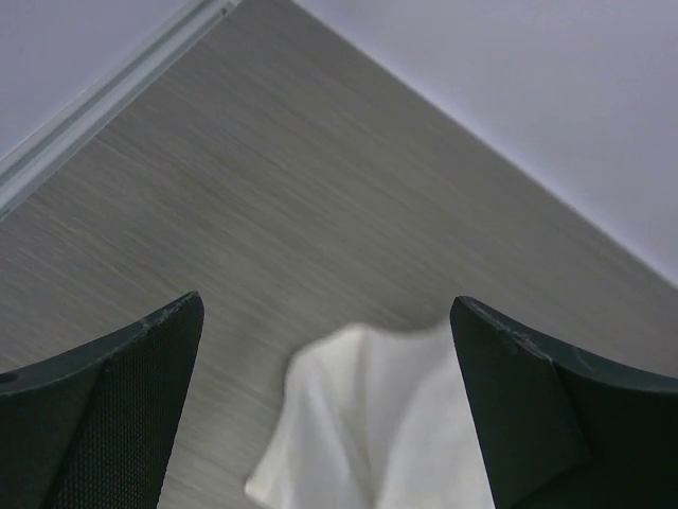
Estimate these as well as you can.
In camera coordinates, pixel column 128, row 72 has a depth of 46.7 cm.
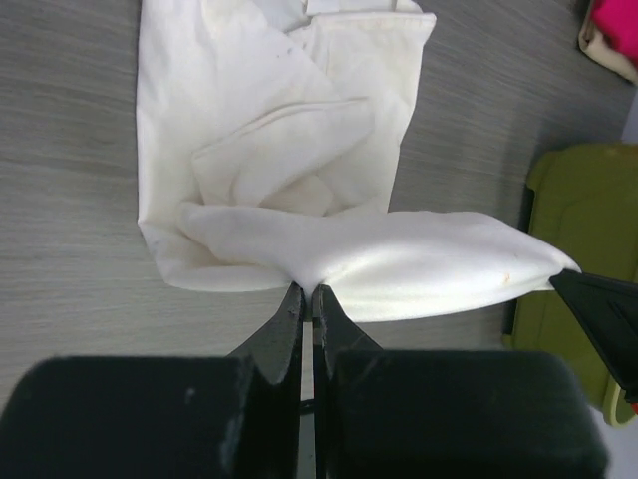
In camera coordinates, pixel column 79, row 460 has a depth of 2.9 cm.
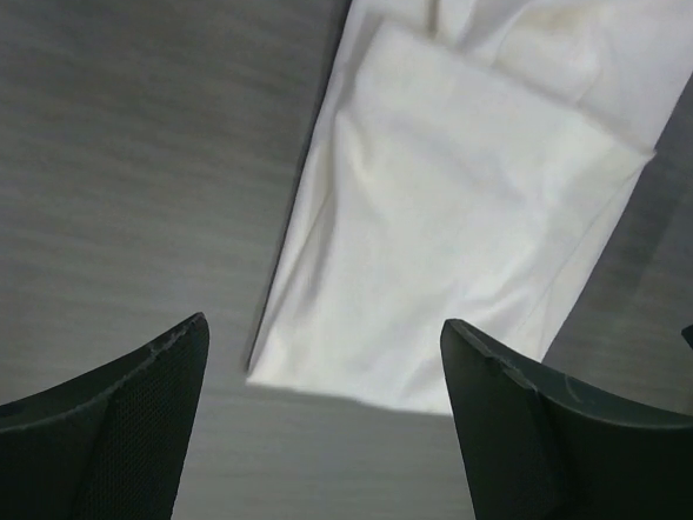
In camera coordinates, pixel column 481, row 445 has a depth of 11.0 cm.
